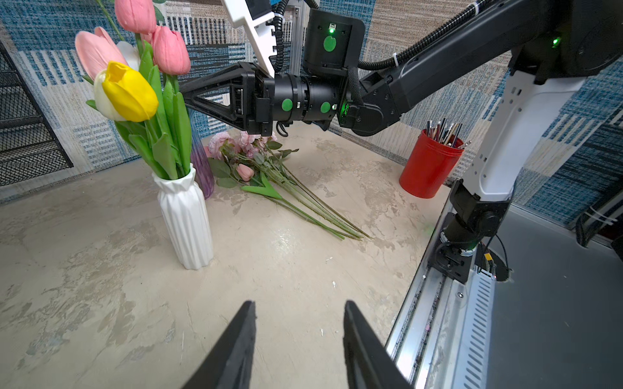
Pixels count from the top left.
Q: As seen in the frame, on which horizontal side of the fingertips is the salmon-pink tulip located at x=172, y=58?
A: Left.
Q: For reaching the white ribbed vase located at x=180, y=196, does the salmon-pink tulip located at x=172, y=58 go up or down in the picture?
A: Down.
Q: Based on the image, should the gripper go right or left to steer clear of the white ribbed vase located at x=180, y=196?
A: Right.
